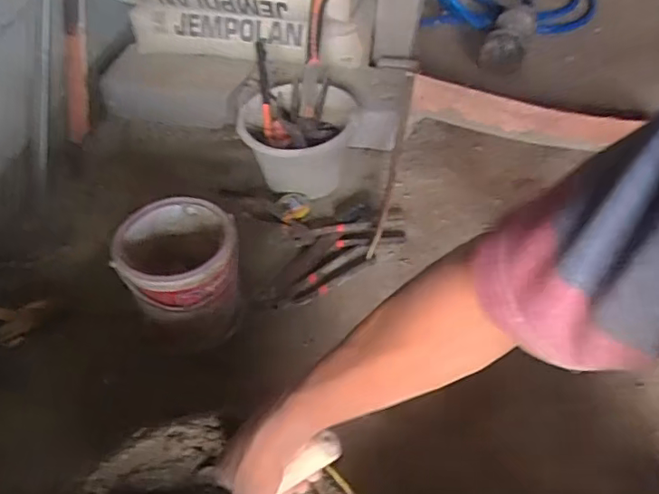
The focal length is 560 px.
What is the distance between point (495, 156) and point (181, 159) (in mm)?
677

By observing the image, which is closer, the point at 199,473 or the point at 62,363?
the point at 199,473

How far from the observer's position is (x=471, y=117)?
115.4 cm

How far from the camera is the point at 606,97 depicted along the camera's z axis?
1480 millimetres

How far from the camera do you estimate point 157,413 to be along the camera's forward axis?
82.6 centimetres

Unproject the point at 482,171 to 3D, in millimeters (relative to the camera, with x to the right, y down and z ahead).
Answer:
(323, -157, 1192)

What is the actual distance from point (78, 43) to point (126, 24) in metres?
0.246

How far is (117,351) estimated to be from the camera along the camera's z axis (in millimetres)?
870

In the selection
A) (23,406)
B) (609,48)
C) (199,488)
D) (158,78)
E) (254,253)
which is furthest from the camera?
(609,48)

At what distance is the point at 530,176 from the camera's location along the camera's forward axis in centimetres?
116.5

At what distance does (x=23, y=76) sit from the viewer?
1069 mm

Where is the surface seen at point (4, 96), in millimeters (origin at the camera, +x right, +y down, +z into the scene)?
(-608, -280, 1054)

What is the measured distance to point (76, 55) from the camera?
1.117 meters

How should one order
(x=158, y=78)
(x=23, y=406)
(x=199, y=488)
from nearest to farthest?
(x=199, y=488), (x=23, y=406), (x=158, y=78)

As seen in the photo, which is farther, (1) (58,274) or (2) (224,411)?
(1) (58,274)

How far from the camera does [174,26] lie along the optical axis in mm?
1275

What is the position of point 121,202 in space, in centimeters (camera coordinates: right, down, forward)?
(-44.1, -9.3, 118.5)

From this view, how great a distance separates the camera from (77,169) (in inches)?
45.47

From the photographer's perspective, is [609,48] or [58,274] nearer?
[58,274]

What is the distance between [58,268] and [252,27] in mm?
654

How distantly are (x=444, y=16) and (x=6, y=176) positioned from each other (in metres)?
1.177

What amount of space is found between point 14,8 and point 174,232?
515 mm

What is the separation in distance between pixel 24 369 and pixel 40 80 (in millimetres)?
564
